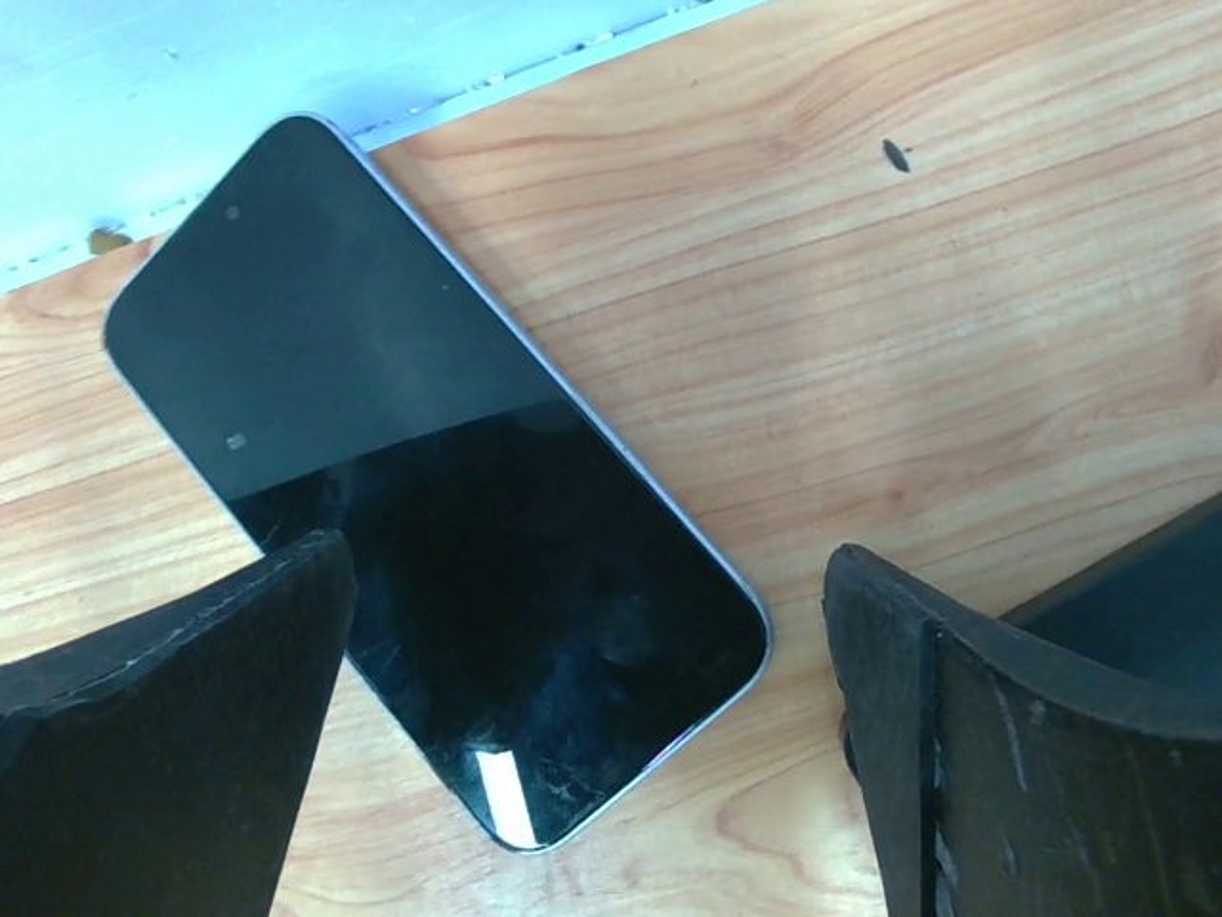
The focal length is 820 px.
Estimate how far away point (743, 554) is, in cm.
15.7
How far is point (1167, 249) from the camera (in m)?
0.14
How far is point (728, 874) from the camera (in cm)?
15.6
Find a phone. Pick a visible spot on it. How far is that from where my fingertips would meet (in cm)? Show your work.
Where the fingertips would meet: pixel (585, 553), depth ~ 14.9 cm
Phone: pixel (354, 392), depth ~ 16.4 cm
Forward = object depth - fingertip depth = 16.4 - 14.9 = 1.5 cm
Right of the fingertips ~ -4.7 cm
Down from the fingertips ~ -3.0 cm
Total distance = sqrt(forward**2 + right**2 + down**2) = sqrt(1.5**2 + (-4.7)**2 + (-3.0)**2) = 5.8 cm
